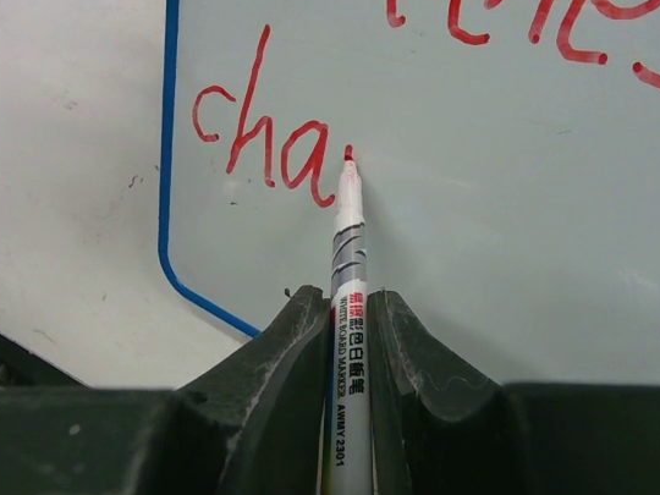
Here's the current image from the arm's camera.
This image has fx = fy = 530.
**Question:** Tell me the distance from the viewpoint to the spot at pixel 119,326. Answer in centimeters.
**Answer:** Looks like 28.9 cm.

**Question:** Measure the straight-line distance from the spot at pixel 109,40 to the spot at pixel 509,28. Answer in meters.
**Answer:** It's about 0.322 m.

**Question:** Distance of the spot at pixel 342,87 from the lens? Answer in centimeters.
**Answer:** Depth: 18.1 cm.

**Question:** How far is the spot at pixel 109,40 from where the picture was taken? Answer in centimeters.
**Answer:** Depth: 37.9 cm.

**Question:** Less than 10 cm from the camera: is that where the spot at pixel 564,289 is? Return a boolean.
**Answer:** false

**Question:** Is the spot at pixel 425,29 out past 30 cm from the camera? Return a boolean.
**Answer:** false

